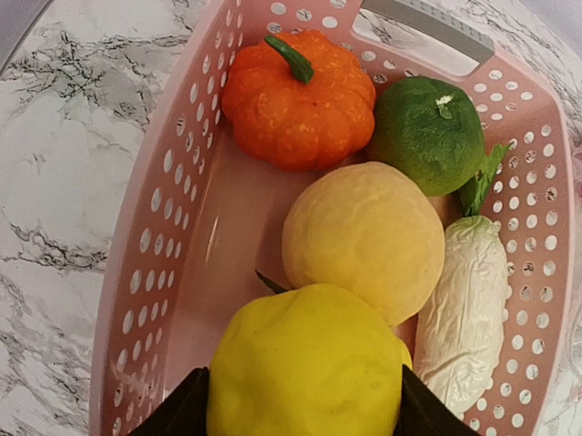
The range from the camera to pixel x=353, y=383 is 7.2 centimeters.
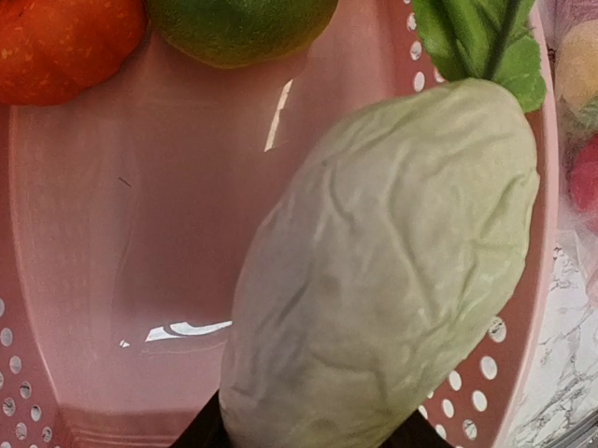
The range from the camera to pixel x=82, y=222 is 11.8 centimeters.
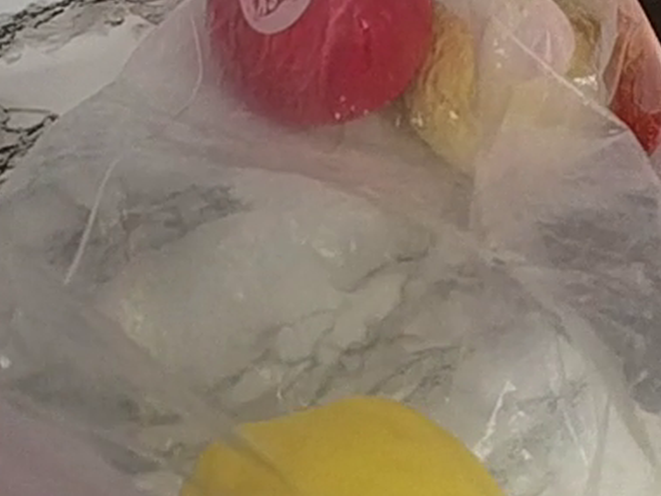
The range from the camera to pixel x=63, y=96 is 18.7 centimeters.
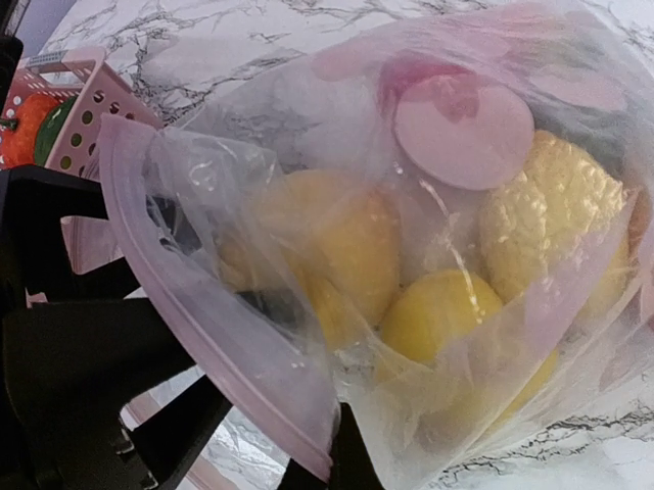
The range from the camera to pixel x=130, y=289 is 12.8 centimeters.
